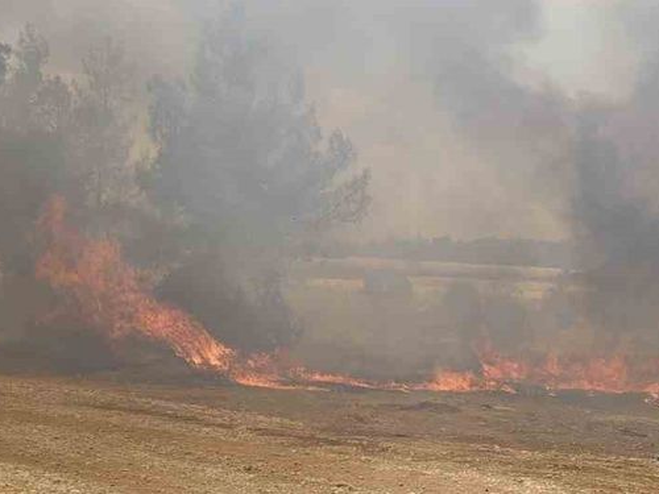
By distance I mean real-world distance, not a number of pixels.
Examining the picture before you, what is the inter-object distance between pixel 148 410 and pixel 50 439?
5.60 m

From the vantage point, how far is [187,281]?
130 feet

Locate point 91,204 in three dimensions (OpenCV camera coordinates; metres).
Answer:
(-14.62, -2.59, 47.42)

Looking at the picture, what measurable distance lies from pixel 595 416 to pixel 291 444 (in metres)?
14.6

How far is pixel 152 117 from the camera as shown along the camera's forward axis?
41.8 metres

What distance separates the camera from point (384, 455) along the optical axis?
20122 mm

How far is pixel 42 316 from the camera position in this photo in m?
37.1

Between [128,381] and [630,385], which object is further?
[630,385]

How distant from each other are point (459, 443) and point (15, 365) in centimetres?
1893

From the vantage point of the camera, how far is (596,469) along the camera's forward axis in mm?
19833

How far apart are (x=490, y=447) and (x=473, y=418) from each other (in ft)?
17.4

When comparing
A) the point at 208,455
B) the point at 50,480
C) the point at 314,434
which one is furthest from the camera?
the point at 314,434

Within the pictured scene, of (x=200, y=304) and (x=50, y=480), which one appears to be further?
(x=200, y=304)

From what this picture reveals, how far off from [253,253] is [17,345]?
42.3 feet

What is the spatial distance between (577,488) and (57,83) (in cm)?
4078

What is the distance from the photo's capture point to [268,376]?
117ft

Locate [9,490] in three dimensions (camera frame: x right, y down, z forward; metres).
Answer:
(-5.79, 4.42, 14.02)

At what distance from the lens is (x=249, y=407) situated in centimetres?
2687

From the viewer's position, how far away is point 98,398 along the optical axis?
25171 millimetres

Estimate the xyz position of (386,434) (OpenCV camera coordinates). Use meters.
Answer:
(1.79, 5.85, 23.82)

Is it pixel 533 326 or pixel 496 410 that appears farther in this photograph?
pixel 533 326

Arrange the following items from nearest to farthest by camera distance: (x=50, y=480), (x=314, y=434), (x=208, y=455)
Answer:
1. (x=50, y=480)
2. (x=208, y=455)
3. (x=314, y=434)

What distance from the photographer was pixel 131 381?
3083 cm
